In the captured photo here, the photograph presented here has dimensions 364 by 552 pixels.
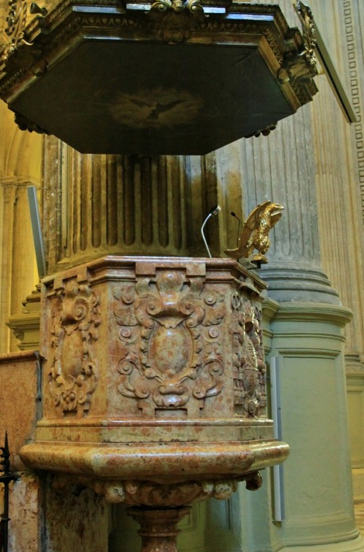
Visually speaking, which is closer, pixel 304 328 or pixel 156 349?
pixel 156 349

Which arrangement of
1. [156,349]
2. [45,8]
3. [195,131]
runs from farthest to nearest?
[195,131], [45,8], [156,349]

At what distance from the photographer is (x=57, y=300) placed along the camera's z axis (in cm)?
361

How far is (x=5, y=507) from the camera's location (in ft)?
11.7

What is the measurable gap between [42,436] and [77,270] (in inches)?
32.0

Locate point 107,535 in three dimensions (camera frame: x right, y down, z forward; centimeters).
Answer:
(-41, 141, 408)

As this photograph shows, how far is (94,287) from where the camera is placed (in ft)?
10.9

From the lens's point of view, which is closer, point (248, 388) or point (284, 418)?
point (248, 388)

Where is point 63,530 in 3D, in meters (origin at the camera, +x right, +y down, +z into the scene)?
(-0.59, 1.26, 3.70)

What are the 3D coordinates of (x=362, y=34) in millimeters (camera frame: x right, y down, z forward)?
(2875, -3838, 11943)

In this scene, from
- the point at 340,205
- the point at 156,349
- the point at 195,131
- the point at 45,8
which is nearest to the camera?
the point at 156,349

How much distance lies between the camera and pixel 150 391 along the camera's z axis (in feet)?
10.4

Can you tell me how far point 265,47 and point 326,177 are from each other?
23.7ft

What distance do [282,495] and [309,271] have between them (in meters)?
1.48

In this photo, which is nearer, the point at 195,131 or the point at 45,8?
the point at 45,8

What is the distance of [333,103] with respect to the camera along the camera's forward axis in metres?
11.0

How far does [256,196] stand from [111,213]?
44.4 inches

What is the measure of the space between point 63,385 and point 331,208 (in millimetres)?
7974

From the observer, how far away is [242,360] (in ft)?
11.1

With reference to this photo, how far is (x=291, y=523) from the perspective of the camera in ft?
14.8

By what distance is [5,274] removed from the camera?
1391cm

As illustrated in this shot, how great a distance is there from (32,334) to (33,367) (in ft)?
8.31

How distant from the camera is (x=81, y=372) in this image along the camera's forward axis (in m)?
3.31
